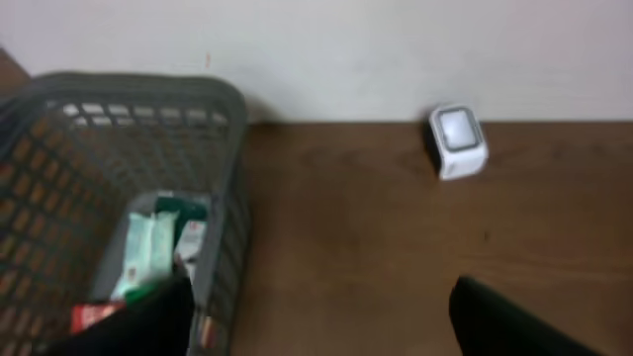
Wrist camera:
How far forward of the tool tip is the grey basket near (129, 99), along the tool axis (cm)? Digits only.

33.7

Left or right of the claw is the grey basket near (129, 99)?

left

